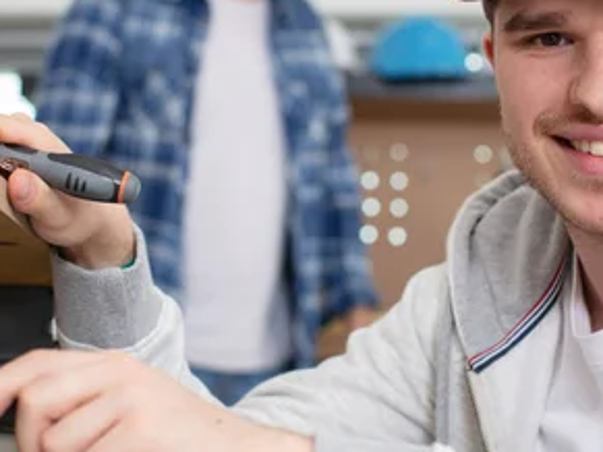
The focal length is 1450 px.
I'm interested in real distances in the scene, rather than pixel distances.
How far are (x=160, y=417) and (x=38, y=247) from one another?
15.0 inches

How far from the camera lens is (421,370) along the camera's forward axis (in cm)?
130

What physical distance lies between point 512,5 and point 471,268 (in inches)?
9.8

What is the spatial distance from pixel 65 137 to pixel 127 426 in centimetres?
175

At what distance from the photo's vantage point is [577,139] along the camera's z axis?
1171mm

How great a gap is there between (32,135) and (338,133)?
1673 millimetres

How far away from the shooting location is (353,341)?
1.35 meters

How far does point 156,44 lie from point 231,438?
1820 millimetres

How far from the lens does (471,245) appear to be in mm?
1317

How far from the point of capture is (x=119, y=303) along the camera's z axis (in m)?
1.14

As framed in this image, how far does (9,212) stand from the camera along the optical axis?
0.96 m

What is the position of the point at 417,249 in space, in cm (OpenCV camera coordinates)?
(27, 5, 333)

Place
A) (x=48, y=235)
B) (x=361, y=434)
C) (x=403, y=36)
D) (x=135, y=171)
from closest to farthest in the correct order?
(x=48, y=235), (x=361, y=434), (x=135, y=171), (x=403, y=36)

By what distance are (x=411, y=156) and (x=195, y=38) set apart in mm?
943

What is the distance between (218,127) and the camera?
2561 millimetres

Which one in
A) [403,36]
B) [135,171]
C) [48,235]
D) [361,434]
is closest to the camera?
[48,235]

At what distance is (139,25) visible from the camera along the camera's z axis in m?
2.52

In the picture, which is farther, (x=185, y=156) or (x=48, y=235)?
(x=185, y=156)

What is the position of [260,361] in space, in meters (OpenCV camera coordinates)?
(-0.07, 0.23, 2.51)

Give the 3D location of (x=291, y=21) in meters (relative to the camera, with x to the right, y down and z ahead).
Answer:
(-0.02, -0.37, 2.65)

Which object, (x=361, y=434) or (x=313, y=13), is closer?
(x=361, y=434)

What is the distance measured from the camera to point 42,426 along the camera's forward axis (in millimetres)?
740

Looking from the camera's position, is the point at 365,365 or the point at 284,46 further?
the point at 284,46
